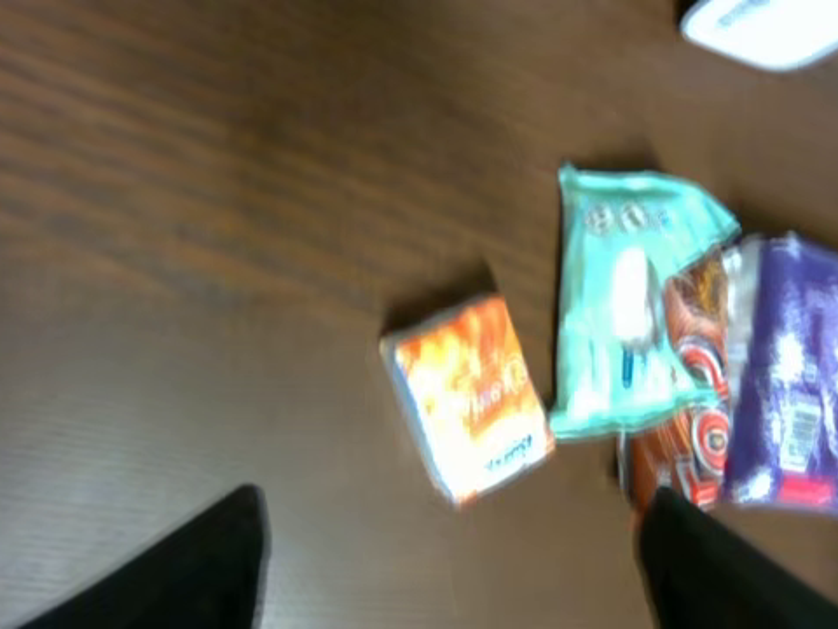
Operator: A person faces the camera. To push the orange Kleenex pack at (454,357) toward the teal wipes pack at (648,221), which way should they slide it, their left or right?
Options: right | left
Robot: left
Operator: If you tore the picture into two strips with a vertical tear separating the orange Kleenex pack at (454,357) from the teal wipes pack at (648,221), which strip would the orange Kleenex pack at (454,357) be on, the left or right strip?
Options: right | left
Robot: left
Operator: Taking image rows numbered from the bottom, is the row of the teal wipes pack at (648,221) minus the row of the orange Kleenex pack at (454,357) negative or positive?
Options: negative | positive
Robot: positive
